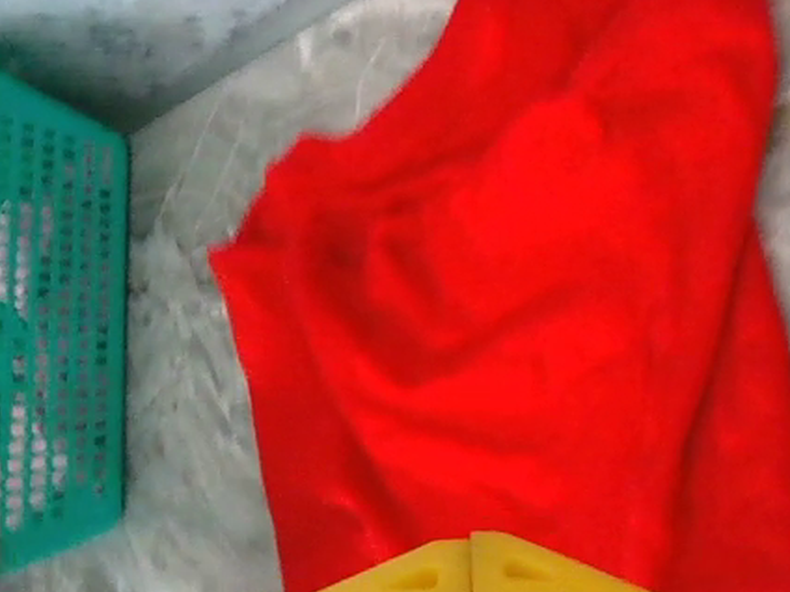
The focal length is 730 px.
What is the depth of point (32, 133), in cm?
45.8
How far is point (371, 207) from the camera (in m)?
0.33
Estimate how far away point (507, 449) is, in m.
0.26
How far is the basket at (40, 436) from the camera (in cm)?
45.9
